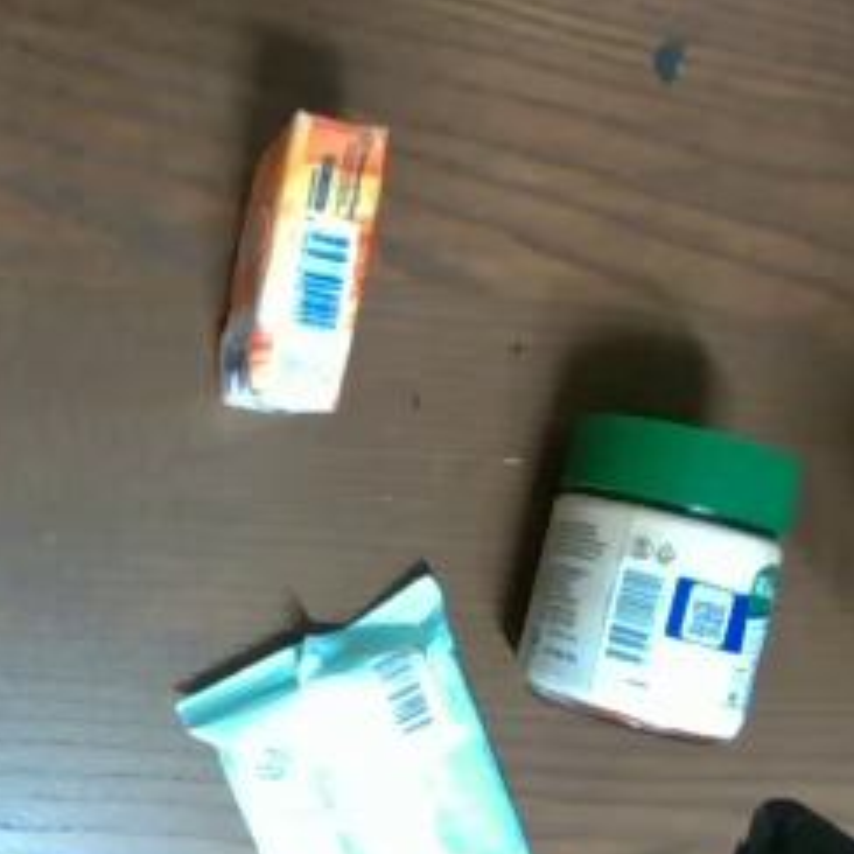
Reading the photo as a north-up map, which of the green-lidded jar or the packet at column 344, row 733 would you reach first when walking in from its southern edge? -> the packet
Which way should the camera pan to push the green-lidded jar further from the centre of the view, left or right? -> left
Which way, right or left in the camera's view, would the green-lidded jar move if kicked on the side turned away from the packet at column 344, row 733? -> left
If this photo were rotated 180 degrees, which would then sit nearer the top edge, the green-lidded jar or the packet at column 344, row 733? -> the packet
